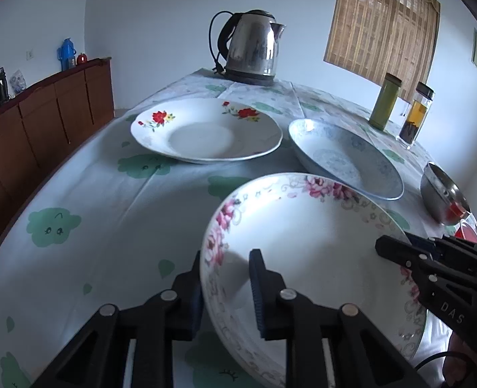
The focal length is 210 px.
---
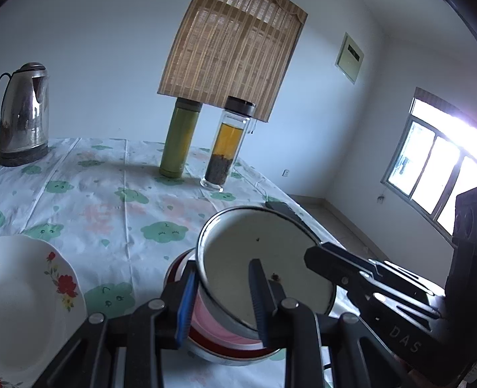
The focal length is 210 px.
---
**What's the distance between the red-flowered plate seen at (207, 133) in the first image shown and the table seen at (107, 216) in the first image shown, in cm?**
The real-world distance between the red-flowered plate seen at (207, 133) in the first image shown and the table seen at (107, 216) in the first image shown is approximately 16.5 cm.

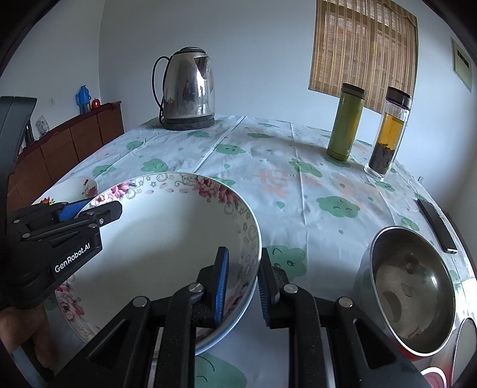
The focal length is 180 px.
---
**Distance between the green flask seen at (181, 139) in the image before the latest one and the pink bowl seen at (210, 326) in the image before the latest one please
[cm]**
The segment joining the green flask seen at (181, 139) in the image before the latest one and the pink bowl seen at (210, 326) in the image before the latest one has a length of 39.1 cm.

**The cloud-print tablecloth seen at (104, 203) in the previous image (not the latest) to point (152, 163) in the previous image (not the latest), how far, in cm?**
The actual distance between the cloud-print tablecloth seen at (104, 203) in the previous image (not the latest) and point (152, 163) in the previous image (not the latest) is close to 22.5 cm.

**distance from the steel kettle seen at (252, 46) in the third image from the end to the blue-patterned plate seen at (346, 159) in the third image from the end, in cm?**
The blue-patterned plate seen at (346, 159) in the third image from the end lies at a distance from the steel kettle seen at (252, 46) in the third image from the end of about 44.5 cm.

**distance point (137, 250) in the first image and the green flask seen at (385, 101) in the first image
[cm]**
Straight-line distance, point (137, 250) in the first image to the green flask seen at (385, 101) in the first image: 68.9 cm.

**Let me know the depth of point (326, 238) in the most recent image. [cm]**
As far as I can tell, point (326, 238) in the most recent image is 19.1 cm from the camera.

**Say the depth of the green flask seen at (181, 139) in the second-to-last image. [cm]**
The green flask seen at (181, 139) in the second-to-last image appears at a camera distance of 43.0 cm.

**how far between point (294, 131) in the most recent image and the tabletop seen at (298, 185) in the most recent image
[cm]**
distance from point (294, 131) in the most recent image to the tabletop seen at (298, 185) in the most recent image is roughly 32.4 cm

